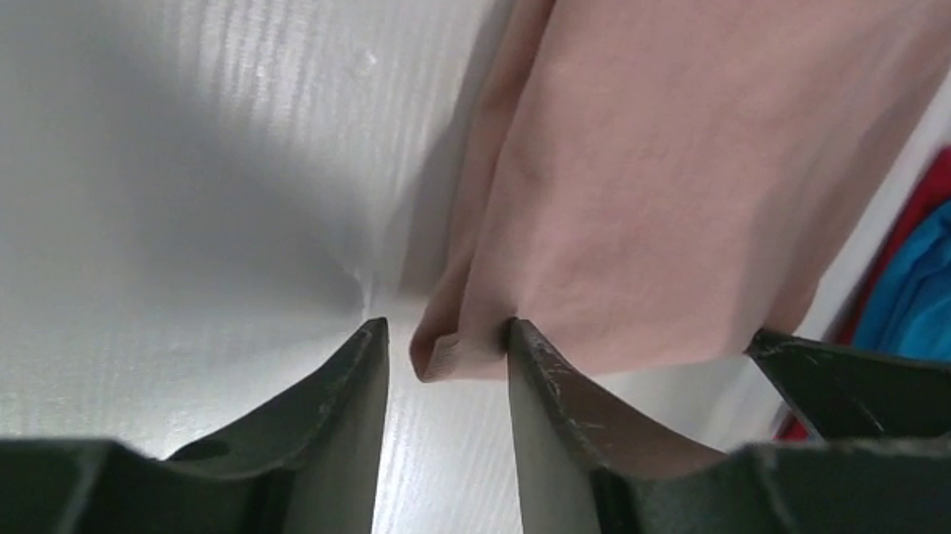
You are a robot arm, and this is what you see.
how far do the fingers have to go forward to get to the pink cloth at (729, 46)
88 millimeters
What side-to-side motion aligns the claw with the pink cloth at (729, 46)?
right by 88 millimeters
